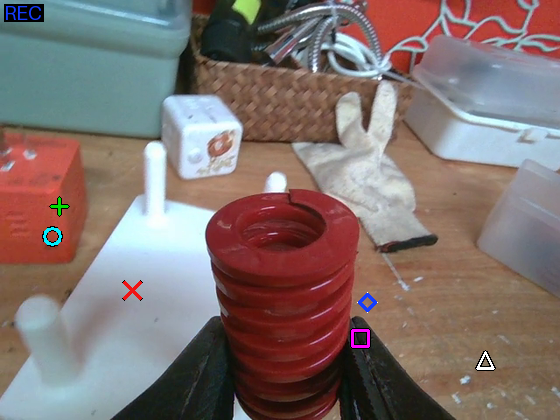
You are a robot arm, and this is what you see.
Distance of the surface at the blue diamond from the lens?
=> 10.2 inches
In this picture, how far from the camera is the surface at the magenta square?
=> 3.0 inches
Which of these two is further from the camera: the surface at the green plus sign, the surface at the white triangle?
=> The surface at the white triangle
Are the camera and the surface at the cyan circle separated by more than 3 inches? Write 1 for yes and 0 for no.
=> 1
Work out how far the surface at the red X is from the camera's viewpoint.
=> 8.0 inches
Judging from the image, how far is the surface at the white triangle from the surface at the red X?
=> 9.8 inches
